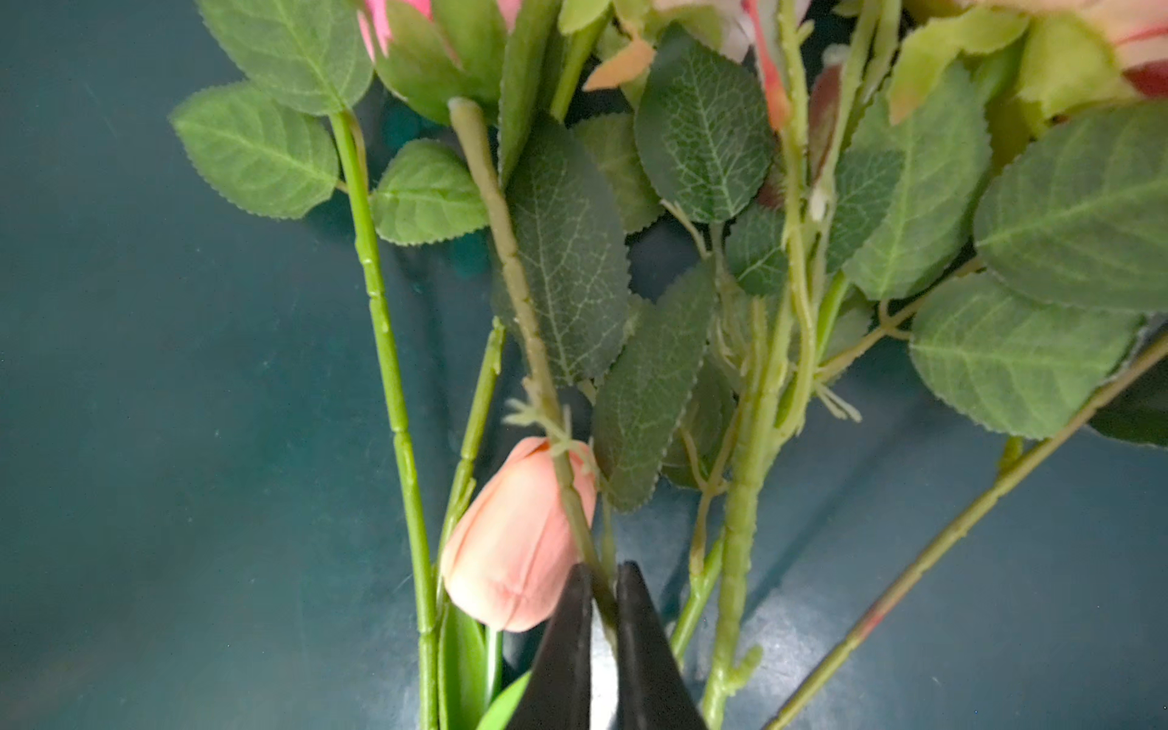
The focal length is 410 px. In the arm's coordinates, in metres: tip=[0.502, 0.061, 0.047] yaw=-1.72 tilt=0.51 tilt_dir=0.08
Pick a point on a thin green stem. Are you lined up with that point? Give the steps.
Thin green stem: at (525, 316)
Spot straight below the gripper: (595, 592)
Error right in the picture ≈ -0.019 m
Error up in the picture ≈ 0.061 m
Picture right, in the arm's axes = (cos(yaw), sin(yaw)) = (cos(-1.72), sin(-1.72)) = (-0.149, -0.989)
Picture up, in the arm's axes = (-sin(yaw), cos(yaw)) = (0.989, -0.149)
Move = error right * picture right + error up * picture up = -0.019 * (-0.149, -0.989) + 0.061 * (0.989, -0.149) = (0.063, 0.010) m
Target = tip + move = (0.502, 0.061) + (0.063, 0.010) = (0.565, 0.071) m
Distance to move = sqrt(0.063^2 + 0.010^2) = 0.064 m
Lined up (within 0.02 m)? 0.064 >= 0.02, so no
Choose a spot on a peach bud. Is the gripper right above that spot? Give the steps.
Peach bud: at (517, 538)
Spot straight below the gripper: (595, 592)
Error right in the picture ≈ -0.020 m
Error up in the picture ≈ 0.010 m
Picture right, in the arm's axes = (cos(yaw), sin(yaw)) = (cos(-1.72), sin(-1.72)) = (-0.149, -0.989)
Picture up, in the arm's axes = (-sin(yaw), cos(yaw)) = (0.989, -0.149)
Move = error right * picture right + error up * picture up = -0.020 * (-0.149, -0.989) + 0.010 * (0.989, -0.149) = (0.013, 0.018) m
Target = tip + move = (0.502, 0.061) + (0.013, 0.018) = (0.515, 0.079) m
Distance to move = sqrt(0.013^2 + 0.018^2) = 0.022 m
Lined up (within 0.02 m)? 0.022 >= 0.02, so no
